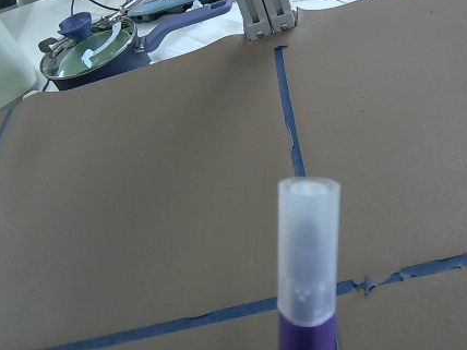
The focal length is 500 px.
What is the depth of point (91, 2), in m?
1.207
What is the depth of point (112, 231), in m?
0.494
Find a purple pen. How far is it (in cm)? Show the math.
Position in the image: (309, 201)
Edge pixels: (278, 290), (335, 290)
Span in the image = 335 - 278 = 57 px
Real span ≈ 1.5 cm
Depth = focal length × real span / span in the image = 500 × 1.5 / 57 = 13.2 cm
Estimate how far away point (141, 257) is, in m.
0.459
